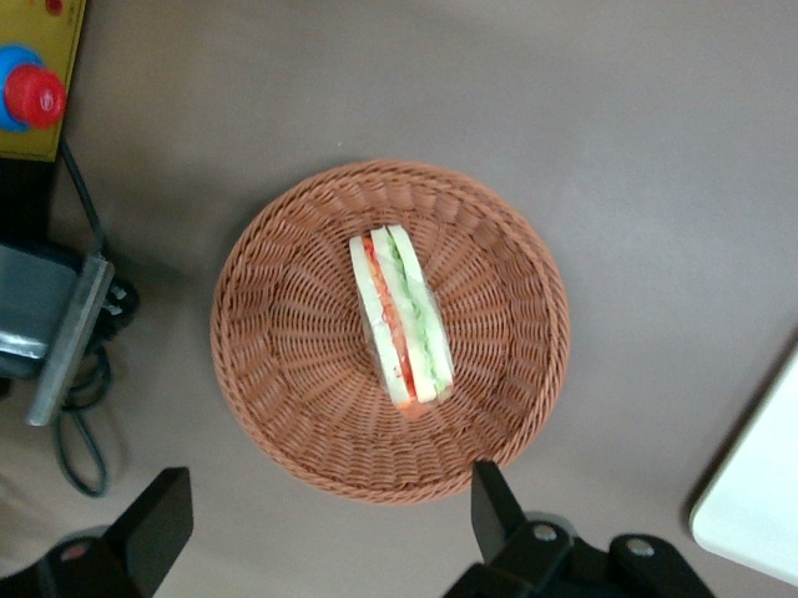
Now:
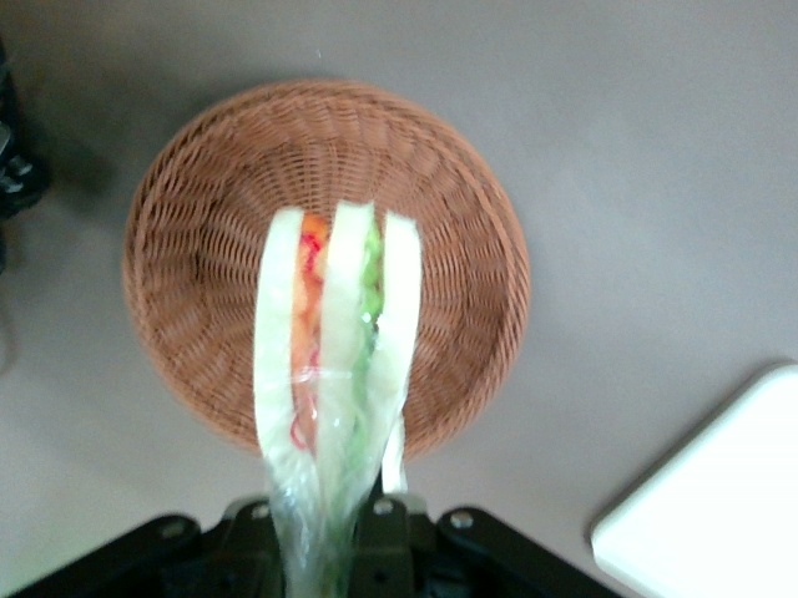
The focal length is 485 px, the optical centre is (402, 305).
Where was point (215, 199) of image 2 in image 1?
[277, 282]
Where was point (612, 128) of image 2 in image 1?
[599, 141]
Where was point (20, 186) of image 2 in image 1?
[119, 308]
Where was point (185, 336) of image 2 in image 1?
[271, 410]
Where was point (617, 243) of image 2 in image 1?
[632, 236]
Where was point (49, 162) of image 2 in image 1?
[136, 285]
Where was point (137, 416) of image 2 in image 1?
[240, 493]
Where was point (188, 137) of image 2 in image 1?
[251, 235]
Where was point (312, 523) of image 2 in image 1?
moved
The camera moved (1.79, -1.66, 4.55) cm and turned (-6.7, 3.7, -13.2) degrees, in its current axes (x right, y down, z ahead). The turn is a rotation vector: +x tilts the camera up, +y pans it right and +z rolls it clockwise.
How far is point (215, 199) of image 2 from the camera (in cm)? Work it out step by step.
Same point in image 1: (277, 282)
Lens distortion: small
Without the rotation = (277, 282) rotated by (6.7, -3.7, 13.2) degrees = (256, 191)
Disparity in x = 256 - 215 = 41 px
Pixels from centre = 256 - 402 = -146 px
Depth = (focal length * move right - pixels from centre * move ahead) / disparity = (485 * 1.79 - (-146) * 4.55) / 41 = (868.15 - (-664.3)) / 41 = 1532.45 / 41 = 37.4 cm
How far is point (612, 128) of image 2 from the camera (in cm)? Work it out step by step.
Same point in image 1: (599, 141)
Lens distortion: small
Without the rotation = (599, 141) rotated by (6.7, -3.7, 13.2) degrees = (610, 128)
Disparity in x = 610 - 612 = -2 px, too small to triangulate
Depth: about 36.1 cm
